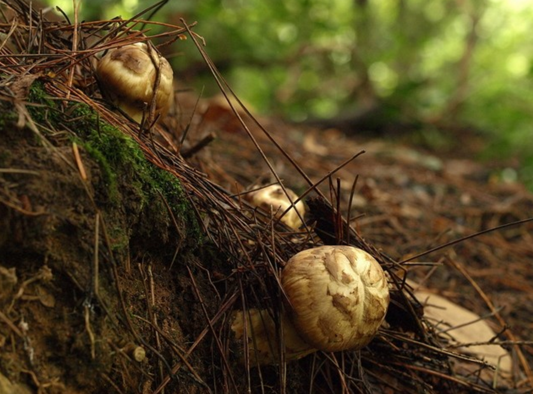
narrower than 2.4 centimeters, the mushroom seen at (320, 305)? Reply YES or NO.
NO
So how far away from us is the mushroom stem in this picture? (in centimeters) Digits only.
42.8
What width must the gripper clear to close on the mushroom stem? (in centimeters) Digits only.
3.2
distance from the mushroom stem seen at (268, 337) to the mushroom seen at (320, 305)? (in centimeters) Digits only.
4.3
